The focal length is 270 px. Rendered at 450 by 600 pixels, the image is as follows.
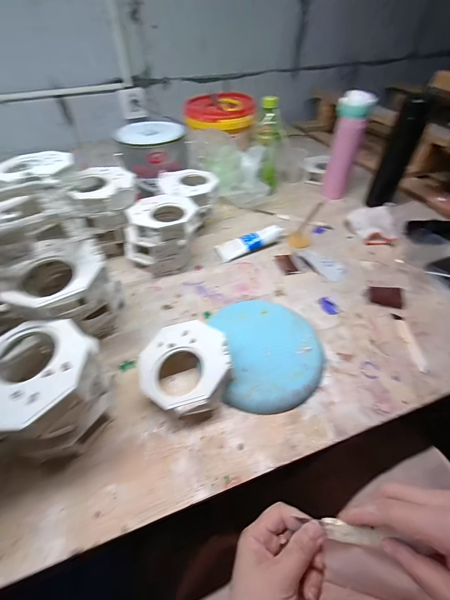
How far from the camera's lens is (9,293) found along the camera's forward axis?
0.998 feet

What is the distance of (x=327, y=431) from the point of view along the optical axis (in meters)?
0.334

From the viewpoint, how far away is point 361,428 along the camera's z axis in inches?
13.09

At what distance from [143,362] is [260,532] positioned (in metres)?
0.219

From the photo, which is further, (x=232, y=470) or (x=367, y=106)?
(x=367, y=106)

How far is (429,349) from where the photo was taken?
16.11 inches

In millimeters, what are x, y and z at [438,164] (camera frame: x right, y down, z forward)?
(673, -428, 859)

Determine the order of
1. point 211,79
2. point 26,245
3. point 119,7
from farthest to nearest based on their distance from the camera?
point 211,79
point 119,7
point 26,245

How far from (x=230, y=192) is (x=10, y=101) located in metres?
0.911

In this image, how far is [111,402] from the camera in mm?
345

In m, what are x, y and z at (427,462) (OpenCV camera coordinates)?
(0.287, 0.229, 0.385)

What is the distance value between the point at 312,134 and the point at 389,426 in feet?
3.426

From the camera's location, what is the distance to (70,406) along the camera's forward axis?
29.0cm

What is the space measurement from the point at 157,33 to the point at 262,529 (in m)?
1.386

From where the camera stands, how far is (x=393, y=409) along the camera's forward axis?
350 millimetres

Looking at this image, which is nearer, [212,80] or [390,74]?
[212,80]

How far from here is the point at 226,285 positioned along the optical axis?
1.656 ft

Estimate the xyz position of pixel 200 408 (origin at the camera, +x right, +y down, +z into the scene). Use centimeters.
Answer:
(-3.2, 13.9, 35.1)

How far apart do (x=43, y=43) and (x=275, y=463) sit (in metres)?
1.332

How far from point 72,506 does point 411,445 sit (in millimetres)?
504

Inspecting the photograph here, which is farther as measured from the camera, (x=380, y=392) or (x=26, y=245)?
(x=380, y=392)

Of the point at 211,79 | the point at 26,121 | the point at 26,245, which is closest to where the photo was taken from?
the point at 26,245

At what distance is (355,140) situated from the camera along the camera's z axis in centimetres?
63.3
